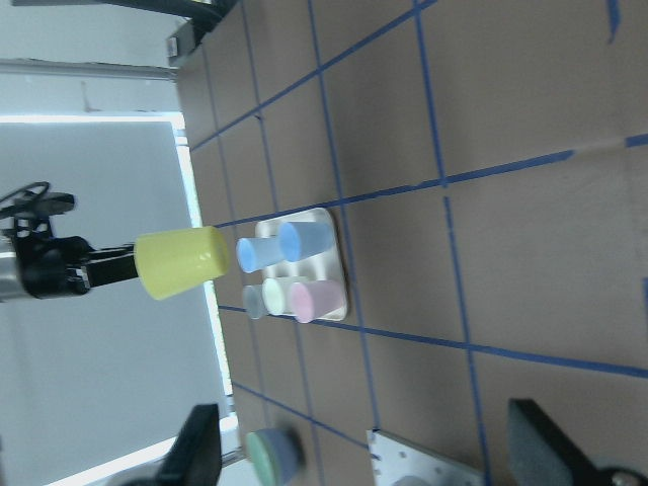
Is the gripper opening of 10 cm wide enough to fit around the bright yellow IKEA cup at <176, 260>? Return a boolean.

true

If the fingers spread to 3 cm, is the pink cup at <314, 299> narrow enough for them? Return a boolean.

false

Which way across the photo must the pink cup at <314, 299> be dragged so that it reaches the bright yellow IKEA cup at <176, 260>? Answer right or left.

left

